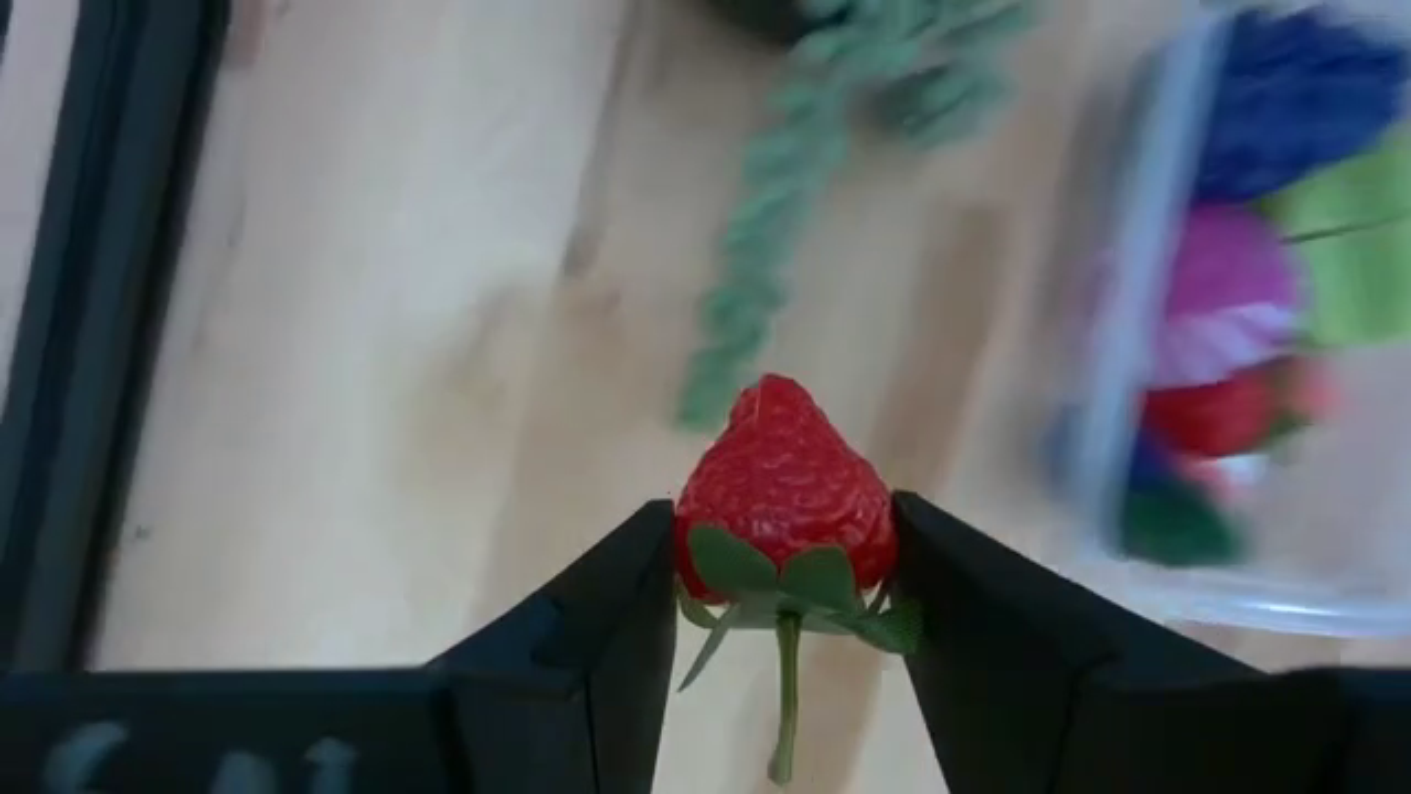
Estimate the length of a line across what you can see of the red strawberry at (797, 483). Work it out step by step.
True size: about 2.7 cm
Edge pixels: (681, 495), (876, 476)
Size in the image = sqrt((876 - 681)^2 + (495 - 476)^2) = 196 px
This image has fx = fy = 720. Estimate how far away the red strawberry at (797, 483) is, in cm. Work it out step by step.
Distance = focal length * true size / size in the image = 720 * 2.7 / 196 = 9.9 cm
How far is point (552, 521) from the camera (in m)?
0.207
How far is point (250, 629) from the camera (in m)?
0.197
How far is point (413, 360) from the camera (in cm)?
19.6
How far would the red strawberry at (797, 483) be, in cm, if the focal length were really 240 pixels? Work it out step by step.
Distance = focal length * true size / size in the image = 240 * 2.7 / 196 = 3.3 cm
